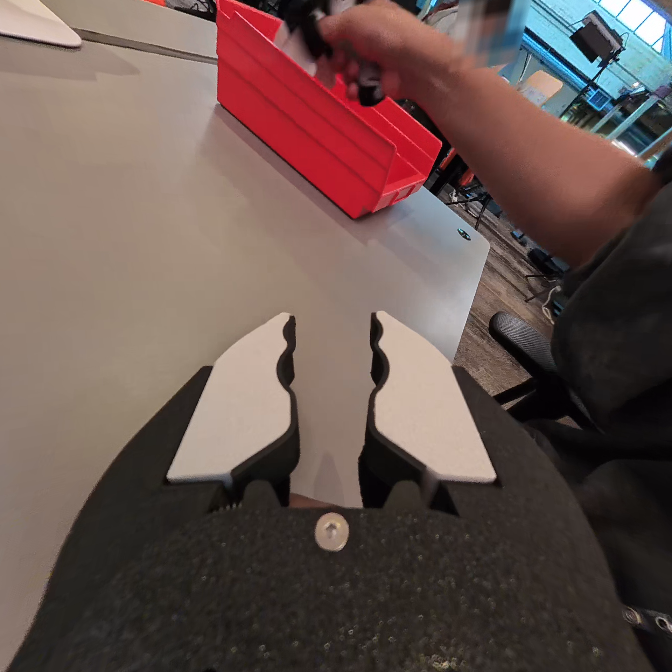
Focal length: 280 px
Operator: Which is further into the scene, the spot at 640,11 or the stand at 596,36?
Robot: the spot at 640,11
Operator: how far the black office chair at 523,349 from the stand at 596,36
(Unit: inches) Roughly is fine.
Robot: 103 inches
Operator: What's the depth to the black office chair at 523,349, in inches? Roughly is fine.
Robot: 16 inches
